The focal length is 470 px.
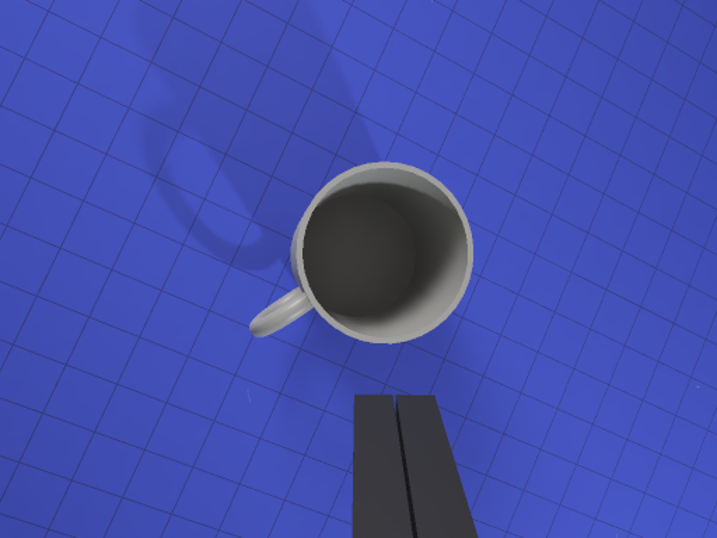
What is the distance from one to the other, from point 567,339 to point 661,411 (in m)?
0.102

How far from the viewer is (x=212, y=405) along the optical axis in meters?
0.314

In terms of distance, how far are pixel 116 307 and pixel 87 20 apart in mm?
183

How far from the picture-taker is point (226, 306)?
31.5cm

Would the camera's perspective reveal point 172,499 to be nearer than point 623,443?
Yes

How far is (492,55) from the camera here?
1.131ft

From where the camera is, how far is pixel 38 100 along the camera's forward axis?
0.293 m

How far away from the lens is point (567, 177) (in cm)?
35.7

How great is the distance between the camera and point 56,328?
0.974 feet

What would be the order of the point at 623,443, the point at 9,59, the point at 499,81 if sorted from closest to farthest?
the point at 9,59, the point at 499,81, the point at 623,443

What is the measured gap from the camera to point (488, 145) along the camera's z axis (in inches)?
13.59

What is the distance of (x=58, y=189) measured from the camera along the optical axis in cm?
29.6

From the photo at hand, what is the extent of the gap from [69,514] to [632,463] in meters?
0.407

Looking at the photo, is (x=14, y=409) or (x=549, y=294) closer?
(x=14, y=409)

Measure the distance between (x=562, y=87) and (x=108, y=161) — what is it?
32.7 centimetres

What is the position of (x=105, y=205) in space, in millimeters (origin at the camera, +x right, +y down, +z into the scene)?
(-162, -41, 301)

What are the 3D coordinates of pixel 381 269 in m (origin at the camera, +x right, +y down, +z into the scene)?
(0.016, 0.000, 0.328)
